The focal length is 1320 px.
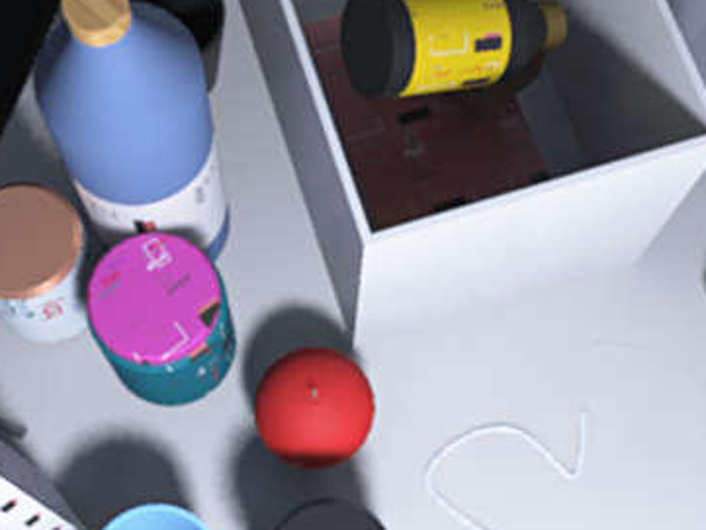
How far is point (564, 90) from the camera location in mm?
920

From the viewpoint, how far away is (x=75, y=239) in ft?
2.57

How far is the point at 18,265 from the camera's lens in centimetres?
77.7

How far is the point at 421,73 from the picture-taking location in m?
0.75

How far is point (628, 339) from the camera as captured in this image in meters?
0.89

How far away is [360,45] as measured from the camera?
764 millimetres
